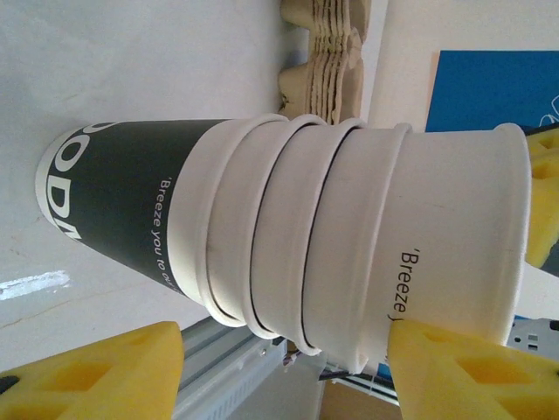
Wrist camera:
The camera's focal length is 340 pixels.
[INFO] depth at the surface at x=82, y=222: 6 in
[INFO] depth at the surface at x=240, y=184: 4 in
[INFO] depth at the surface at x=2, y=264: 6 in
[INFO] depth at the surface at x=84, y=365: 3 in
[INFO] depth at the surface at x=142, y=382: 3 in
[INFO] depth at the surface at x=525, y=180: 3 in
